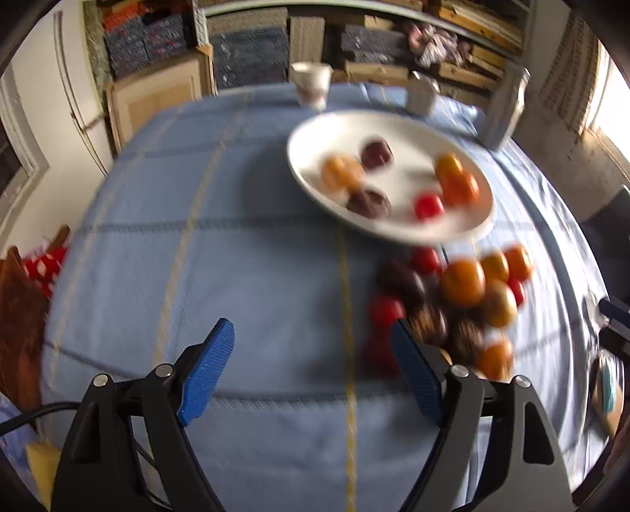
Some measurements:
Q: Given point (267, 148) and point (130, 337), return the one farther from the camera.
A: Point (267, 148).
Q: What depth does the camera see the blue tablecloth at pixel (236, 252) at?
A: Approximately 219 millimetres.
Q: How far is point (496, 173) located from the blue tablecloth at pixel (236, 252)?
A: Approximately 436 millimetres.
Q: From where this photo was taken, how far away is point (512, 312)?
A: Approximately 150 millimetres.
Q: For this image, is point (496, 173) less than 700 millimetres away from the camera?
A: Yep.
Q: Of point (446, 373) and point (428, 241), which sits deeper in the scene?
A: Point (428, 241).
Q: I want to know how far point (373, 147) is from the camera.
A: Approximately 250 millimetres.
